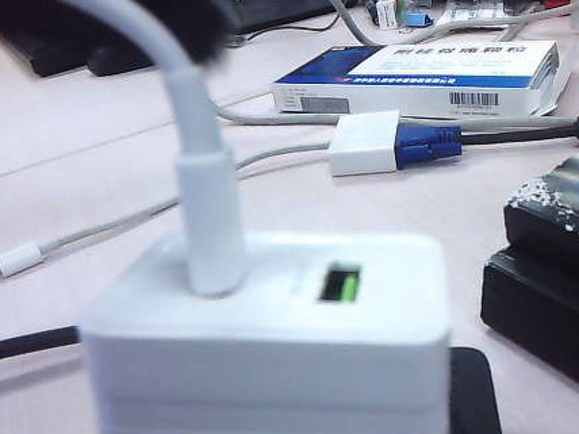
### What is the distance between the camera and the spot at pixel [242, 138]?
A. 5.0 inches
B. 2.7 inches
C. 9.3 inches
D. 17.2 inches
D

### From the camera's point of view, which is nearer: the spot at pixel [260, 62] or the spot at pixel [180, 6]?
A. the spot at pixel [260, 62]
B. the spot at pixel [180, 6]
B

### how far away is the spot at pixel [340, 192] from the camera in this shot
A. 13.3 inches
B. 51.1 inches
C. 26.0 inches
A

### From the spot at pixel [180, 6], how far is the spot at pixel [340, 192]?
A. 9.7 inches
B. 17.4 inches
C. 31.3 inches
A

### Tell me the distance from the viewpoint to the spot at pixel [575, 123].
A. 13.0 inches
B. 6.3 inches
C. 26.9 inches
A

